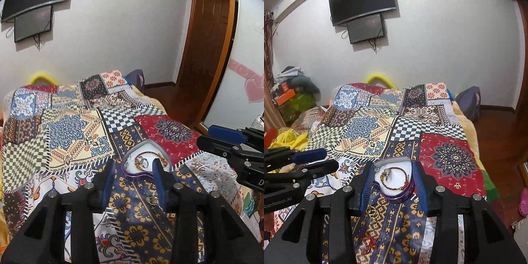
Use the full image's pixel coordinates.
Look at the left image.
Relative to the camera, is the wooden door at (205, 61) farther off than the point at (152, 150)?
Yes.
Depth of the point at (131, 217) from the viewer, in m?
0.186
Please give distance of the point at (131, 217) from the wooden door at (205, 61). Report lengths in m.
1.971
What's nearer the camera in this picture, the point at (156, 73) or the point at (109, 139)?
point at (109, 139)
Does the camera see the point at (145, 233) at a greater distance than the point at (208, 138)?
Yes.
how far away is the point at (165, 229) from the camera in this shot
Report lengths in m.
0.163
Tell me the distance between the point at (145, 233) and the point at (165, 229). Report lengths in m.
0.035
